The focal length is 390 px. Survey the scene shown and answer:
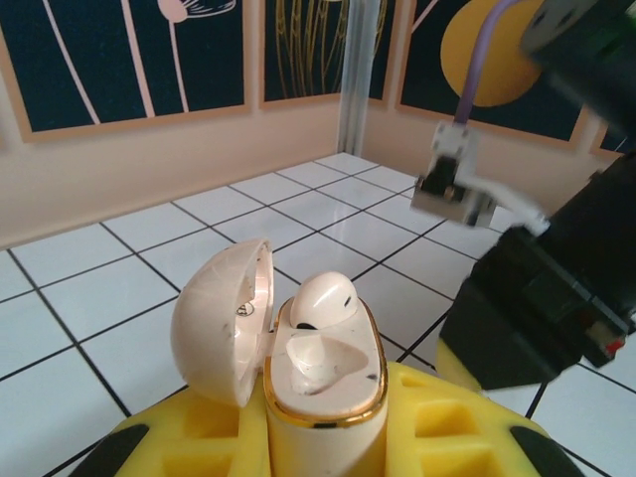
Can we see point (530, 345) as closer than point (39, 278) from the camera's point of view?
Yes

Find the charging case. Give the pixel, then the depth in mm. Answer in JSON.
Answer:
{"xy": [323, 397], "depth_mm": 63}

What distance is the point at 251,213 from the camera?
1.821ft

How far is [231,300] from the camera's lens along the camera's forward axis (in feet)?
0.203

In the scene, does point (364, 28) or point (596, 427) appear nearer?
point (596, 427)

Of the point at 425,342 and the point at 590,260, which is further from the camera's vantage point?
the point at 425,342

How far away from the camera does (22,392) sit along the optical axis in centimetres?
28.4

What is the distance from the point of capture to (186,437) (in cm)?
6.2

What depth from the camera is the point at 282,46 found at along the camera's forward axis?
2.175 feet

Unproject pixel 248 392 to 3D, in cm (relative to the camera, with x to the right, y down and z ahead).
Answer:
(-1.2, 2.6, 6.7)

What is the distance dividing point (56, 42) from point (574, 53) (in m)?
0.509

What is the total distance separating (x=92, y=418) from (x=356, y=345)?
272mm

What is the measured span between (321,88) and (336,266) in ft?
1.501

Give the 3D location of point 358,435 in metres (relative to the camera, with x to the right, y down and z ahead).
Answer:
(0.007, 0.030, 0.060)

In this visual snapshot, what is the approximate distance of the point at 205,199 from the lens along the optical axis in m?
0.586

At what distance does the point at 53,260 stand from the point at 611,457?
1.743ft

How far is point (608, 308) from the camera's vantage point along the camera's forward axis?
159 mm

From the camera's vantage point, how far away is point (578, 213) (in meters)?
0.182
